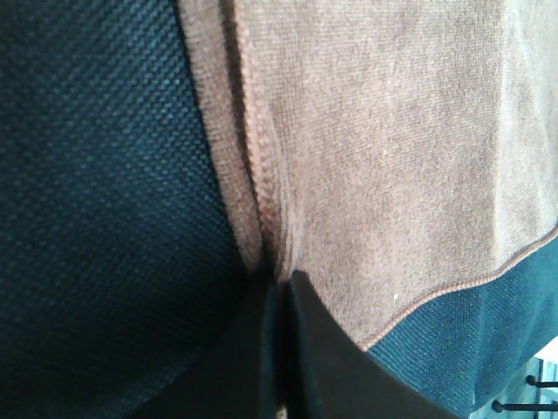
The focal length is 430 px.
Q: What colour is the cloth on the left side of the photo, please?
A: It is dark blue.
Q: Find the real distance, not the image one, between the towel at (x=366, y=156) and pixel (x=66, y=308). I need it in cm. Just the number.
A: 9.6
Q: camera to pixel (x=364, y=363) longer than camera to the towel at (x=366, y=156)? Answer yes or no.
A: no
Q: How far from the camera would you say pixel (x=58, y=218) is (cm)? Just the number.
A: 8.2
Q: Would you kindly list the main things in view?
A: A pinkish-beige cloth and dark blue fabric.
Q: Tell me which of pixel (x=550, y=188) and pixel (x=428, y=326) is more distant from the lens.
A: pixel (x=550, y=188)
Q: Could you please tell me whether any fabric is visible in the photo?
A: Yes, there is fabric in view.
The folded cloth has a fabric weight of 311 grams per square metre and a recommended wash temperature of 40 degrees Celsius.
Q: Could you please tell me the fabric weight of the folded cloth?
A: The fabric weight of the folded cloth is 311 grams per square metre.
